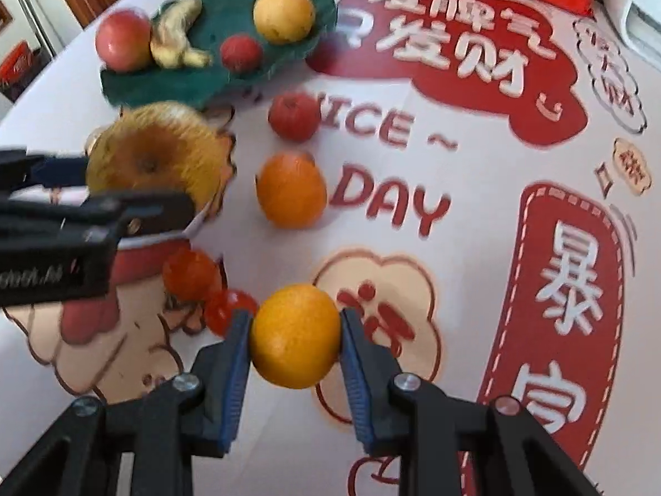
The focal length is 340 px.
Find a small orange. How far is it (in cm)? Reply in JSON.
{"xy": [291, 188], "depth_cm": 17.3}
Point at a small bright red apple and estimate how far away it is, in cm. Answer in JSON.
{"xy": [294, 113], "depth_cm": 20.4}
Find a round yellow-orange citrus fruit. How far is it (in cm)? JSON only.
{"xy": [282, 10], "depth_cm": 23.9}
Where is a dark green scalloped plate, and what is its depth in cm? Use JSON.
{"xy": [226, 15], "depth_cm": 31.7}
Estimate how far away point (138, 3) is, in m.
0.425
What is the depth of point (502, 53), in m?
0.244
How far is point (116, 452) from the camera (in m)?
0.062
